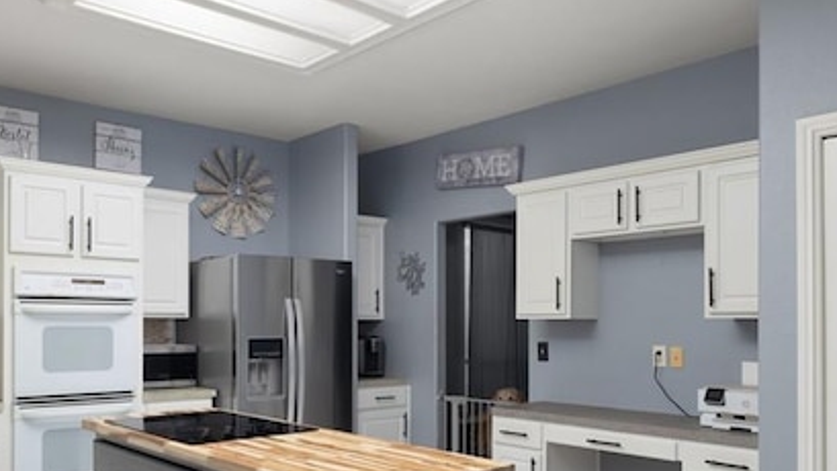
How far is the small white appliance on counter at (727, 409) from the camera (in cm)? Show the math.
Endpoints: (697, 409), (758, 409)
True span ≈ 29.6 cm
Span in pixels = 758 − 697 = 61 px
Focal length ≈ 730 px
Distance from the camera = focal length × true span / span in pixels = 730 × 29.6 / 61 = 354.2 cm
